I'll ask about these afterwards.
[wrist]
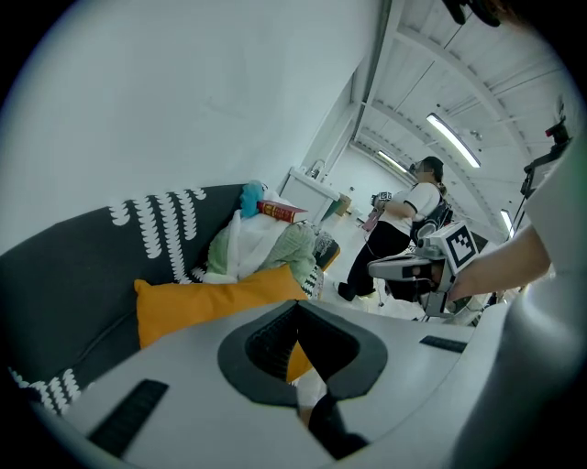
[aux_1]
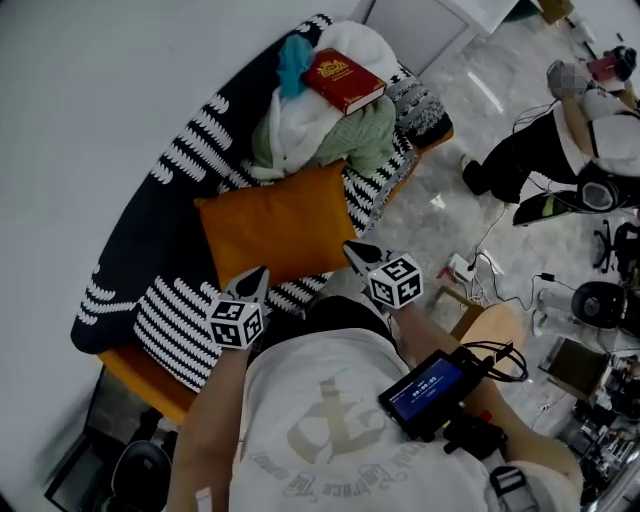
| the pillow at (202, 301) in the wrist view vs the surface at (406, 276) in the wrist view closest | surface at (406, 276) in the wrist view |
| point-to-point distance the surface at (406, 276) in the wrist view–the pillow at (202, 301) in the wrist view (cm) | 43 |
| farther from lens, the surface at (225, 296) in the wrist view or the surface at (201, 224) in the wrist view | surface at (201, 224) in the wrist view |
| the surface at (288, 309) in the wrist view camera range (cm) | 9 |
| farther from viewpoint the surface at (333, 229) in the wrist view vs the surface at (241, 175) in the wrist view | surface at (333, 229) in the wrist view |
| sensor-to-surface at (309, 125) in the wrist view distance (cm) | 92 |
